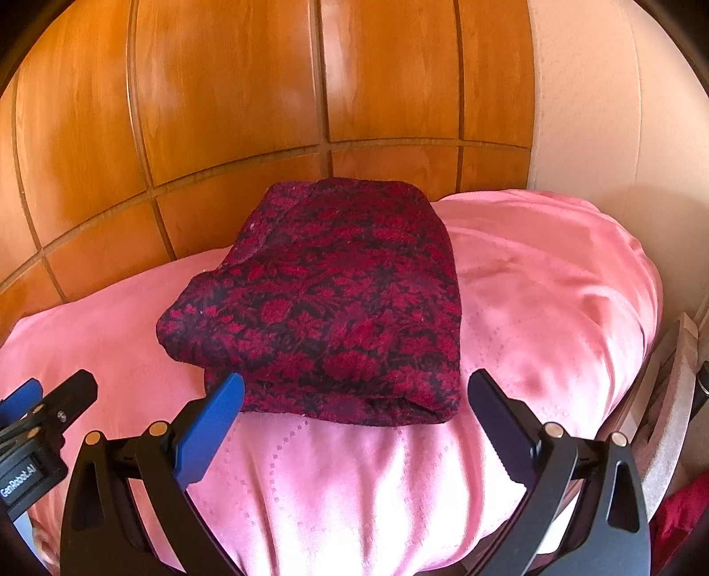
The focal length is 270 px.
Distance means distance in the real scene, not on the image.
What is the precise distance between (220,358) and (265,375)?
0.100 feet

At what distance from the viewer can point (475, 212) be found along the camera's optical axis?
0.568 meters

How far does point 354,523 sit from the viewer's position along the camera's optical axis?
145 millimetres

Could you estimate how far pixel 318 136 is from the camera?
20.66 inches

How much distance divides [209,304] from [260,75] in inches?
20.78

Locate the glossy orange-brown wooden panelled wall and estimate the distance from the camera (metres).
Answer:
[221,111], 0.415 metres

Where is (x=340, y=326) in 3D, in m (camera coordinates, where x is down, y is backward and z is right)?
(0.017, -0.165, -0.004)

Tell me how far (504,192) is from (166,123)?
896mm

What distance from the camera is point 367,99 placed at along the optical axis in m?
0.499

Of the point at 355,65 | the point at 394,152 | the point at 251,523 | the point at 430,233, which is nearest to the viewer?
the point at 251,523

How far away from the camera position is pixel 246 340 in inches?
6.10

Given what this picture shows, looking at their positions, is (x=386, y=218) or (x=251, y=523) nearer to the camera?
(x=251, y=523)

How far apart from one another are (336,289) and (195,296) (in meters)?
0.094

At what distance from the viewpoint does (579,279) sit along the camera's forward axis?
326 millimetres

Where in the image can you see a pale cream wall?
[598,111]

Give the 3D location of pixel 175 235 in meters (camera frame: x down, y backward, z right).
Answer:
(-0.147, -0.529, -0.399)

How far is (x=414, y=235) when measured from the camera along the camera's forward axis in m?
0.226

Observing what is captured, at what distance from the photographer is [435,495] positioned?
15.3 centimetres

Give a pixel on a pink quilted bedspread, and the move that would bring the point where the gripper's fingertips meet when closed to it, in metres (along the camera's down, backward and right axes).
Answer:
(355, 478), offset (0.099, -0.044, 0.005)

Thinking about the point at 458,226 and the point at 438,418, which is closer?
the point at 438,418
